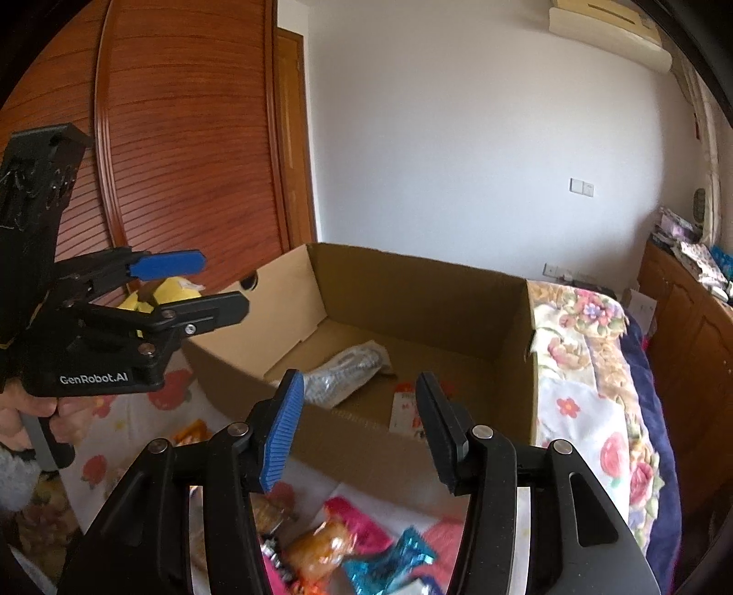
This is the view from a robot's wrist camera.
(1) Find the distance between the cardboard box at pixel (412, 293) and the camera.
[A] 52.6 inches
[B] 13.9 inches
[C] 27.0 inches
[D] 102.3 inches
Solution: [B] 13.9 inches
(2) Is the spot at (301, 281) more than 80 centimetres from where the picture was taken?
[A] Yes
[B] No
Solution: [B] No
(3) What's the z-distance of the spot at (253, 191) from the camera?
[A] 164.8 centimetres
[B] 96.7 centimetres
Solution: [B] 96.7 centimetres
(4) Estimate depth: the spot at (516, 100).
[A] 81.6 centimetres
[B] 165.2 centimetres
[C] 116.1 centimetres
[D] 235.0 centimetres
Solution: [C] 116.1 centimetres
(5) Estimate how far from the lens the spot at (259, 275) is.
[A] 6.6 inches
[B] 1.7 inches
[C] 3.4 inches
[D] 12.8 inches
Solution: [D] 12.8 inches
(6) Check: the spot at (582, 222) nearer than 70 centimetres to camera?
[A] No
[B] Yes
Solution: [A] No
